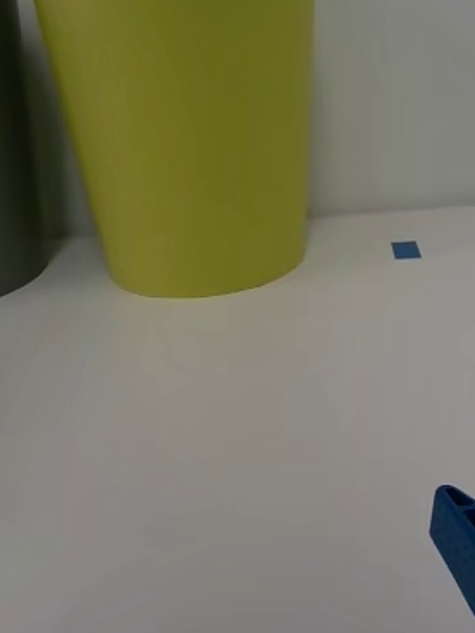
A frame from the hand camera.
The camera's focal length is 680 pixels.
What's the range from the camera to the light green bin at [193, 110]? [millimeters] Just the number. -> 423
depth from camera for the point at [231, 181]
[millimeters] Just the number. -> 451
depth of the point at [355, 203] relative to the point at [136, 515], how much more
[millimeters] Just the number. -> 359
How far into the scene is the point at [396, 47], counting from the camera? [millimeters] Just the number. -> 571
